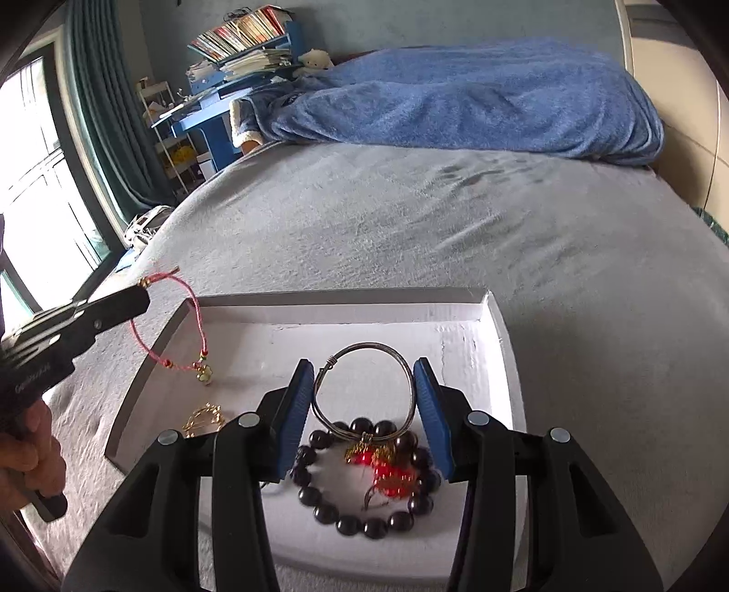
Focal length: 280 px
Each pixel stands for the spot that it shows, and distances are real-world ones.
The distance of the point at (x=279, y=473) from the point at (x=348, y=201) is about 40.8 centimeters.
The depth of the point at (x=281, y=293) is 22.9 centimeters.
A string stretched from the point at (x=174, y=128) to the point at (x=228, y=143) would measure 45.9 centimeters.
Of the point at (x=336, y=229) and the point at (x=174, y=128), the one in front from the camera's view is the point at (x=336, y=229).
From the viewpoint, the point at (x=228, y=143) is farther than the point at (x=348, y=201) by approximately 109.9 centimeters.
